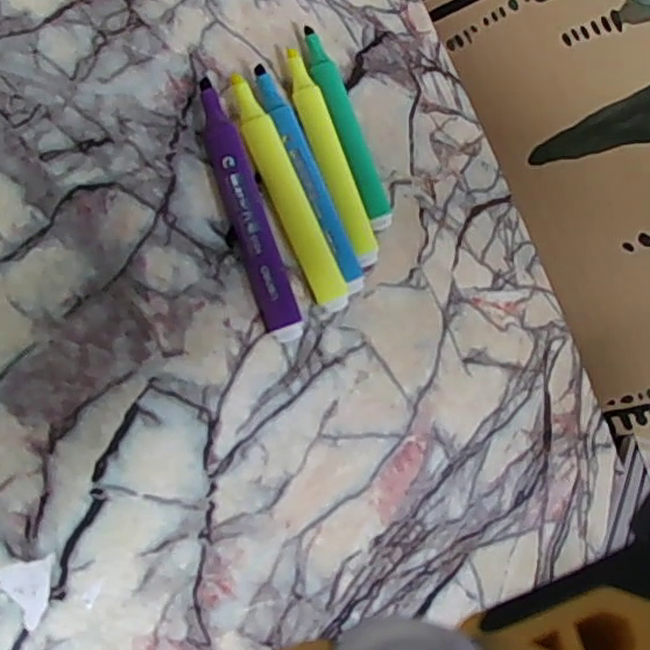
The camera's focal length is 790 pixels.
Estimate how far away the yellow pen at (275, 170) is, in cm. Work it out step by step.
True size ~ 12.1 cm
Endpoints: (233, 76), (337, 307)
Size in pixels = sqrt((337 - 233)**2 + (307 - 76)**2) = 253 px
Depth = focal length * true size / size in pixels = 790 * 12.1 / 253 = 37.8 cm
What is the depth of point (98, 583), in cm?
22.7
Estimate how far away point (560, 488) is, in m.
0.55
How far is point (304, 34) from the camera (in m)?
0.42
